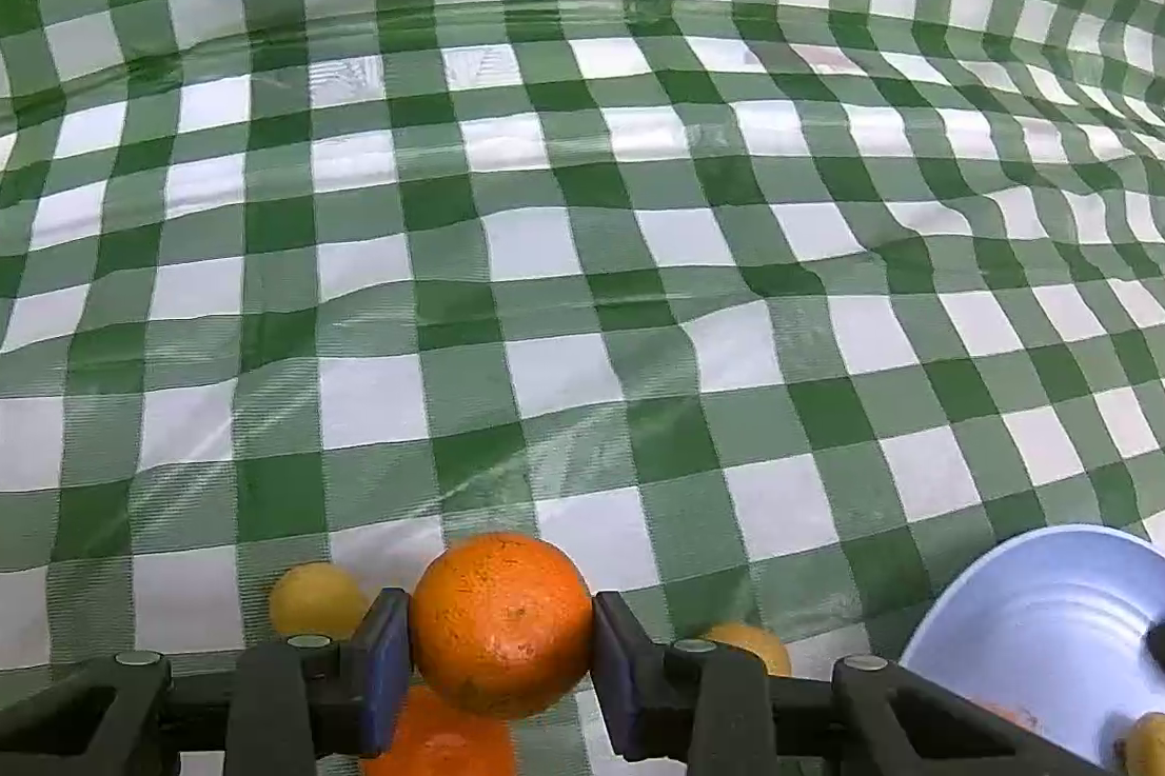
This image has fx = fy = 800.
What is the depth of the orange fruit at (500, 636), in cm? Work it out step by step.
Physical size: about 3.3 cm
Endpoints: (500, 533), (500, 717)
Apparent size = 717 - 533 = 184 px
Depth = focal length * physical size / apparent size = 800 * 3.3 / 184 = 14.3 cm
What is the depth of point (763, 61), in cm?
33.7
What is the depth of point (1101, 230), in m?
0.315
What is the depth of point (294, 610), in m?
0.199
